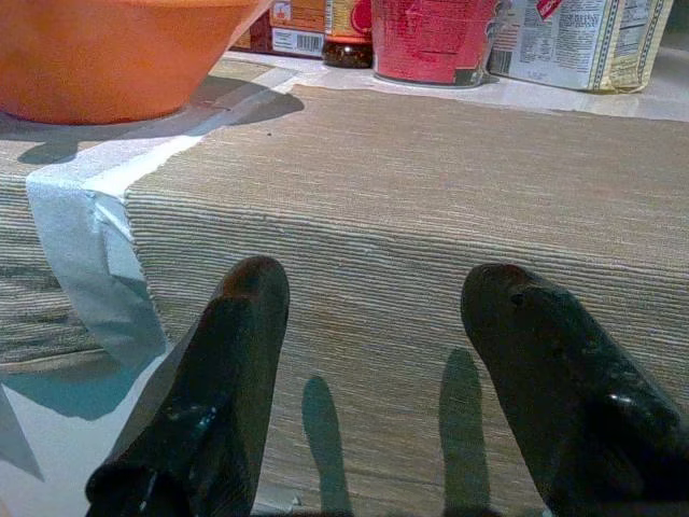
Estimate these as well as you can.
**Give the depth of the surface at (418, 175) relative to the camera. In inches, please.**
6.5

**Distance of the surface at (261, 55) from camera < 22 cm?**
Nope.

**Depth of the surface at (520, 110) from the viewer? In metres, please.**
0.288

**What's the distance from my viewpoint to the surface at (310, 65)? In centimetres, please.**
43.8

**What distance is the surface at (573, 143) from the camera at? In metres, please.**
0.220

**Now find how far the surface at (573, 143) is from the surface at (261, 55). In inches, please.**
15.2

